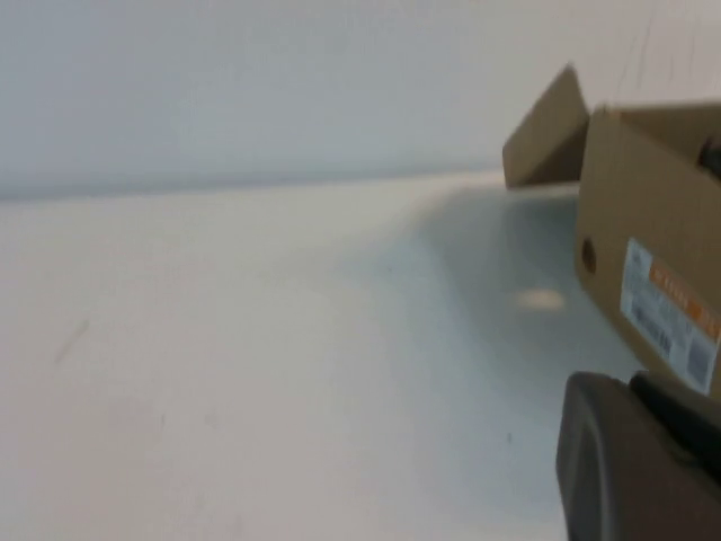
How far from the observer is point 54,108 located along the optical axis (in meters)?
0.704

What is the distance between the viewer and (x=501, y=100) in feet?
2.459

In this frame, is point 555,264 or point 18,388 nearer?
point 18,388

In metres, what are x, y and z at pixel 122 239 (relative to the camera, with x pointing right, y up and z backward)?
(-0.222, 0.044, -0.652)

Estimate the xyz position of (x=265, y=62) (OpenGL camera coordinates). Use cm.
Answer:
(-9.3, 22.8, -70.1)

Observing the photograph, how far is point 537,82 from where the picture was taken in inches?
29.29

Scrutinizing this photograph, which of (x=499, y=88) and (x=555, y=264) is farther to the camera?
(x=499, y=88)

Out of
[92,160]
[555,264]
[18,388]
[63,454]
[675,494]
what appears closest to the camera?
[675,494]

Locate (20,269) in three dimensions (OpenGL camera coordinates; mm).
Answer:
(-293, 14, -602)

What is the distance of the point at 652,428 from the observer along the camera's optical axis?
0.091m

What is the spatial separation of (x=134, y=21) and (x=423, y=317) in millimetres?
416

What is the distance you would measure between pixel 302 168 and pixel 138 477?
463 millimetres

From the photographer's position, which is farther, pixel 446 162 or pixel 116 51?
pixel 446 162

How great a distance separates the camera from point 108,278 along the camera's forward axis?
581mm

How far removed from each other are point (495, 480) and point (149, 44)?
0.542 metres

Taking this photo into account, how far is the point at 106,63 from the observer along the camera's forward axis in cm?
68.5

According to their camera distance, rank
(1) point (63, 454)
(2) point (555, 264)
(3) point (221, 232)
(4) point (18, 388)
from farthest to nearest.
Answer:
(3) point (221, 232) → (2) point (555, 264) → (4) point (18, 388) → (1) point (63, 454)

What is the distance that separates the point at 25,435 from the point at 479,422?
26.6 centimetres

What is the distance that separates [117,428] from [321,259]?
0.246 m

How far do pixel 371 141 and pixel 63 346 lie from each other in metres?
0.404

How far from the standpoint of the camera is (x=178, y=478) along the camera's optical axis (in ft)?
1.210

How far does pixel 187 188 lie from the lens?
29.95 inches

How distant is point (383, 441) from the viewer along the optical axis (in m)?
0.389
